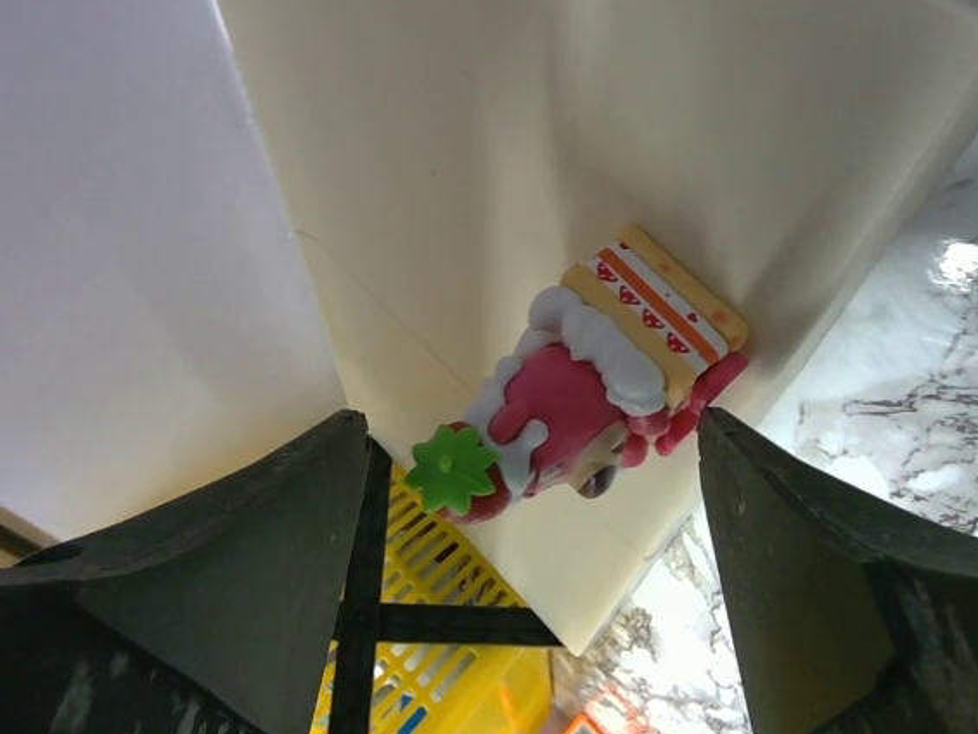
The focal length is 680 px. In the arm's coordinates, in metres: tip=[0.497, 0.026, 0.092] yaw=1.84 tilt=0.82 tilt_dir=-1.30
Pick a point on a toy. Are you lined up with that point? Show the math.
Toy: pixel (629, 347)
Where the gripper would land, going straight down: (662, 317)
Error right in the picture ≈ 0.011 m (measured parallel to the ground, though from here the point appears left of the landing spot)
Error up in the picture ≈ 0.021 m (measured parallel to the ground, though from here the point appears below the landing spot)
Picture right, in the arm's axes = (cos(yaw), sin(yaw)) = (cos(1.84), sin(1.84)) = (-0.266, 0.964)
Picture up, in the arm's axes = (-sin(yaw), cos(yaw)) = (-0.964, -0.266)
Move = error right × picture right + error up × picture up = 0.011 × (-0.266, 0.964) + 0.021 × (-0.964, -0.266) = (-0.023, 0.005) m
Target = tip + move = (0.497, 0.026) + (-0.023, 0.005) = (0.474, 0.031) m
Distance to move = √((-0.023)² + 0.005²) = 0.024 m
Lined up (within 0.02 m)? 0.024 ≥ 0.02, so no
